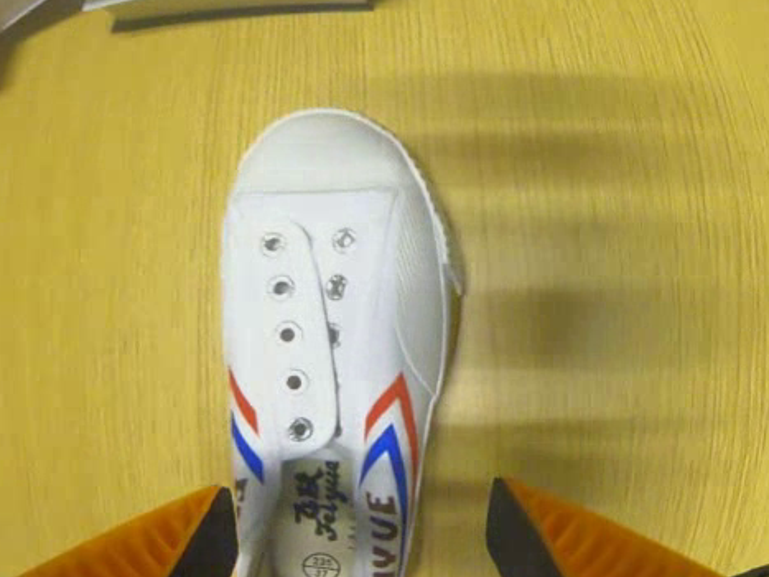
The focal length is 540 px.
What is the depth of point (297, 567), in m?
0.165
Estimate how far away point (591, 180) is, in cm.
21.9
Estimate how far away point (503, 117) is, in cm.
23.0
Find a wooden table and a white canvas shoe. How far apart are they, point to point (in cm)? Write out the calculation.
Wooden table: pixel (738, 295), depth ≈ 20.0 cm
White canvas shoe: pixel (330, 361), depth ≈ 17.6 cm
Difference in the image plane ≈ 18.2 cm
Depth difference = 20.0 - 17.6 = 2.4 cm
Total distance = √(difference in the image plane² + depth difference²) = √(18.2² + 2.4²) = 18.4 cm
